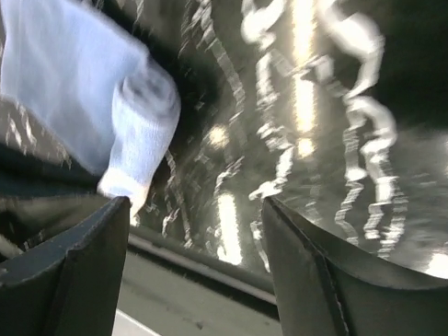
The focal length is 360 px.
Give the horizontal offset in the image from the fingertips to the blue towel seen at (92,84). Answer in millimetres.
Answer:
left: 78
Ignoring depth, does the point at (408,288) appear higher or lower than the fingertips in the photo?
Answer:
lower
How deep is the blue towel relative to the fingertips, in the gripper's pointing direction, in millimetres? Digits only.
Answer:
133
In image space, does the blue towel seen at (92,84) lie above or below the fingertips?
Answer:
above
